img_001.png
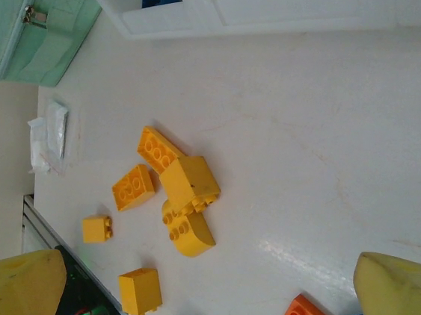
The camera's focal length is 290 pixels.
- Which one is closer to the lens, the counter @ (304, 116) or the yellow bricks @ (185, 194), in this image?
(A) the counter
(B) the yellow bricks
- A
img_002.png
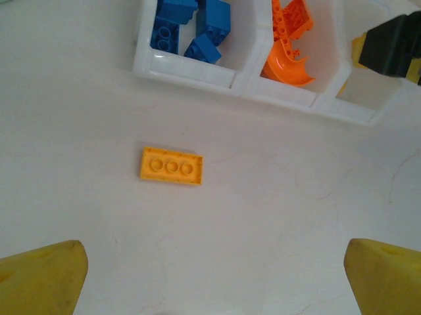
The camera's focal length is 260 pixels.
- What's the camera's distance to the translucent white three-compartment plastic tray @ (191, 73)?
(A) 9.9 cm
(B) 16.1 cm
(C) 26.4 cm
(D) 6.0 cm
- C
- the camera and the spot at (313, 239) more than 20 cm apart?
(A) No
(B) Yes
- B
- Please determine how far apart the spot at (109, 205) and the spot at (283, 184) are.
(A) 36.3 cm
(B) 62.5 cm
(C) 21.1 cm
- C
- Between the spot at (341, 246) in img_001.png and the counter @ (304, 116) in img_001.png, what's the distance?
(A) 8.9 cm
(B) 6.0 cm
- A
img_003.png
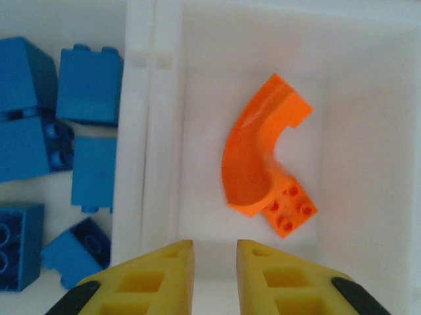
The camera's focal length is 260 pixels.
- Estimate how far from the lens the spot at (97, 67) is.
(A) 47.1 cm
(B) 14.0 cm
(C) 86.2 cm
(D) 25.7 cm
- B
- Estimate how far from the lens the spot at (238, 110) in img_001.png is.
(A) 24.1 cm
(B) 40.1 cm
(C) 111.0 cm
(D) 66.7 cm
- A
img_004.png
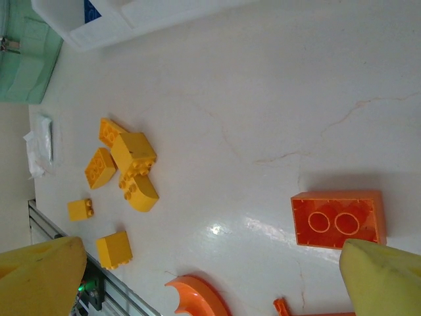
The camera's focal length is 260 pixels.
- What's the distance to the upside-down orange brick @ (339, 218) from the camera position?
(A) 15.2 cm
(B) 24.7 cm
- A
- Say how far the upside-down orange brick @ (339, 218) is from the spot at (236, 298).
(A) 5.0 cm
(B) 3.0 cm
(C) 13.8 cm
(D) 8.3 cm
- C
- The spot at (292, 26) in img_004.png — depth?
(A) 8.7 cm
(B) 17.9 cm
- B
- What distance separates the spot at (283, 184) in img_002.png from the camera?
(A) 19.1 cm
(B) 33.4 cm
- B
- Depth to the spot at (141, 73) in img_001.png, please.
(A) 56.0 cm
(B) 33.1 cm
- B
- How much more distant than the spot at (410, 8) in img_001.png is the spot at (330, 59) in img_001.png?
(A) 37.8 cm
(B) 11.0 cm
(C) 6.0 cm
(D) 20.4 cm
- C
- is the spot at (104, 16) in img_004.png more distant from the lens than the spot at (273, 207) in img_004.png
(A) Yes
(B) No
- A
